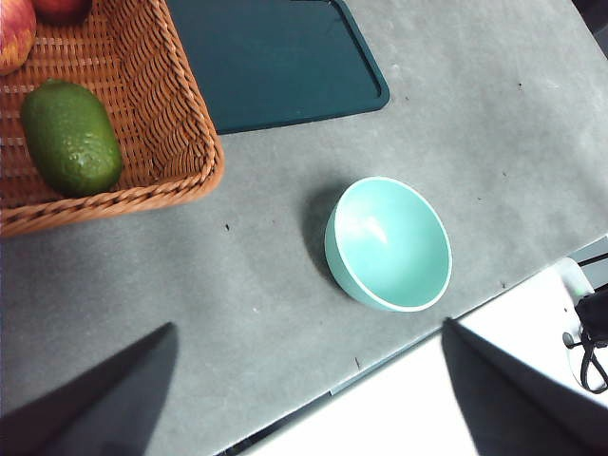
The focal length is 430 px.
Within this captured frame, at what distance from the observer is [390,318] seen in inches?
15.74

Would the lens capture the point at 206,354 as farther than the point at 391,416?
No

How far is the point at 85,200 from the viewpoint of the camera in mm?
258

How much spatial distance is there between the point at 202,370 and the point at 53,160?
0.552ft

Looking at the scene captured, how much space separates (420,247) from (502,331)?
14.5 cm

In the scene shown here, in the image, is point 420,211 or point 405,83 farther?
point 405,83

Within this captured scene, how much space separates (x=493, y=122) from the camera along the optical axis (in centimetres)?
60.2

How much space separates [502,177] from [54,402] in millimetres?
575

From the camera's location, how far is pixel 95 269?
0.30 meters

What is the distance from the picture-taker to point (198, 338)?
312mm

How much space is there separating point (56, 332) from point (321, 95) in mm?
329

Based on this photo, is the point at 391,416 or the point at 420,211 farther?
the point at 420,211

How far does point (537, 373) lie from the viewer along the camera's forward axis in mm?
89

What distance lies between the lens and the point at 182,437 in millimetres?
285

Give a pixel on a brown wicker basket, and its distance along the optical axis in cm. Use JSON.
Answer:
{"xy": [181, 104], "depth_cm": 31.8}

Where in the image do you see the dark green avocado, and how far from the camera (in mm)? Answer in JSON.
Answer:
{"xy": [71, 138], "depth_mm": 264}

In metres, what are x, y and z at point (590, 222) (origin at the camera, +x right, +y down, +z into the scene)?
(0.402, -0.008, 0.624)

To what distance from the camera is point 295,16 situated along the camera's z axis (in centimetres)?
48.8

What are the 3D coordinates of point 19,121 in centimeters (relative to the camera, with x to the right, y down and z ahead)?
(-20.5, -7.6, 30.4)
